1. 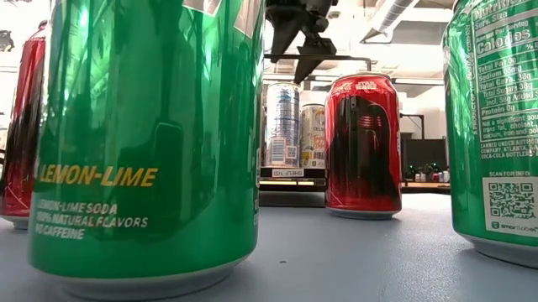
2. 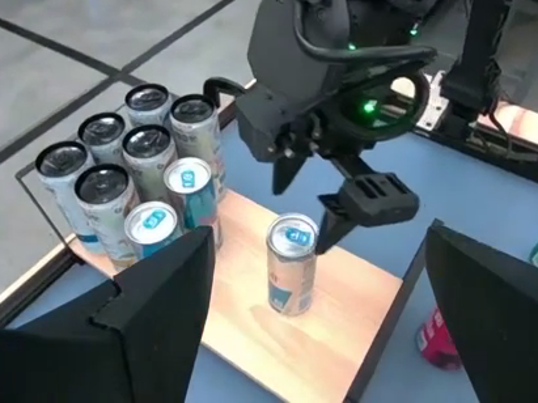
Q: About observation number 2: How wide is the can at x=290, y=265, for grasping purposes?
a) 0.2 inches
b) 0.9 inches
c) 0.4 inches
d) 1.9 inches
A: d
